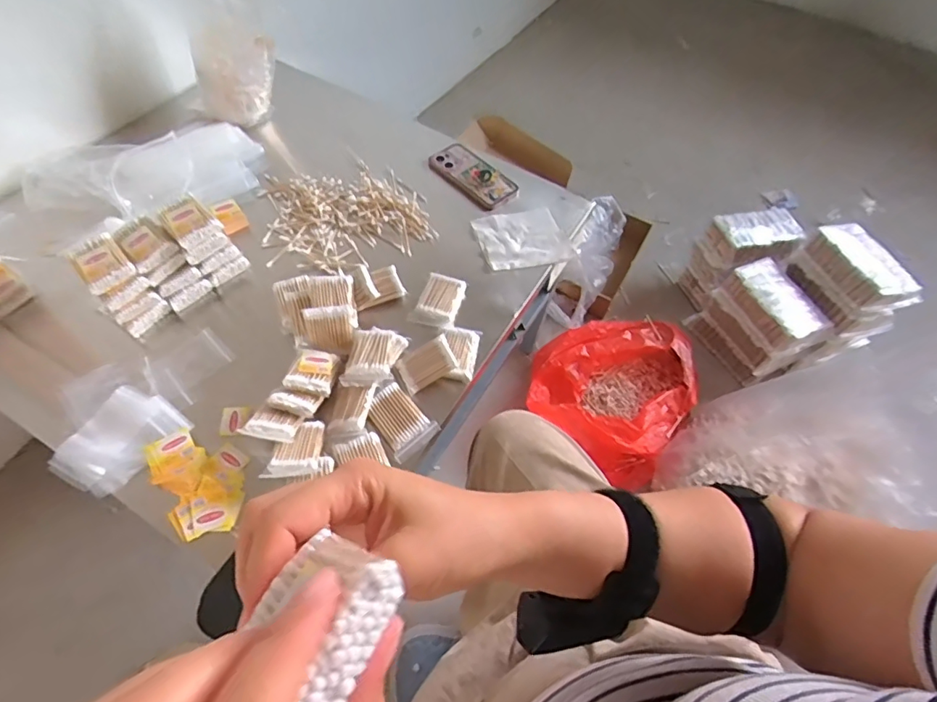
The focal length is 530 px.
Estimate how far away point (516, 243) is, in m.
0.85
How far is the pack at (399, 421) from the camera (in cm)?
66.6
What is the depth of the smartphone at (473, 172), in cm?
92.7
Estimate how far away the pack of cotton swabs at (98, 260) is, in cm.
67.3
